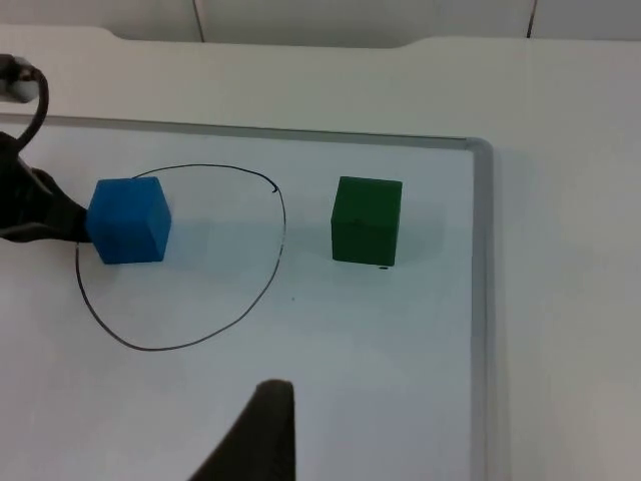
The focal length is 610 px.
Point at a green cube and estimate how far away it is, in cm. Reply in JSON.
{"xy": [368, 221], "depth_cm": 45.0}
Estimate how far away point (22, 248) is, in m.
0.526
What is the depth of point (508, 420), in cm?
39.5
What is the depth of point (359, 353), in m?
0.434
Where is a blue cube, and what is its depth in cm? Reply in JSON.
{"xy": [128, 221], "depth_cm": 46.6}
